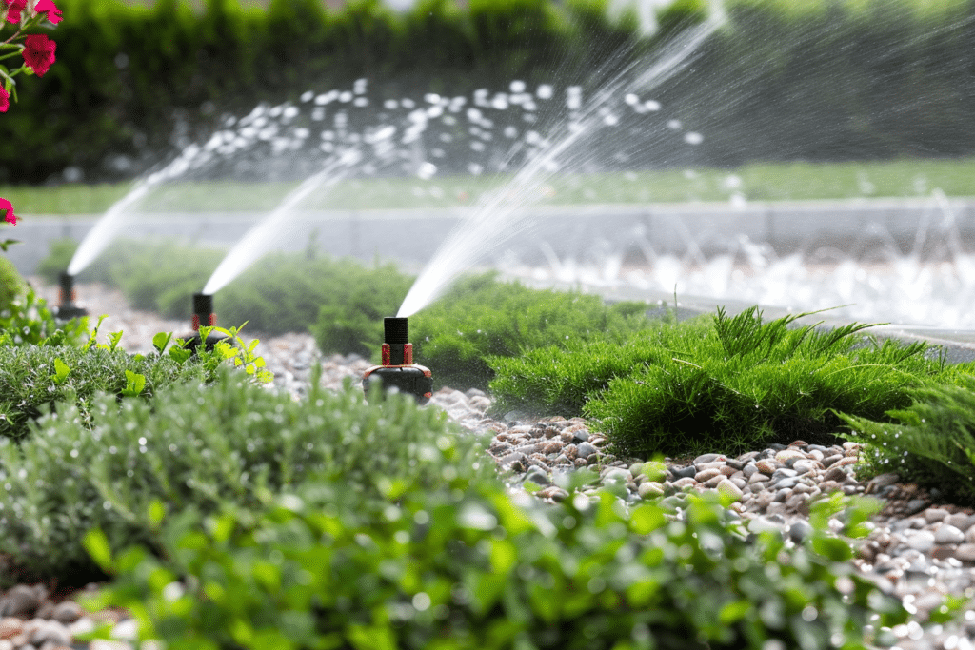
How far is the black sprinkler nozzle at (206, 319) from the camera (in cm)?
373.0
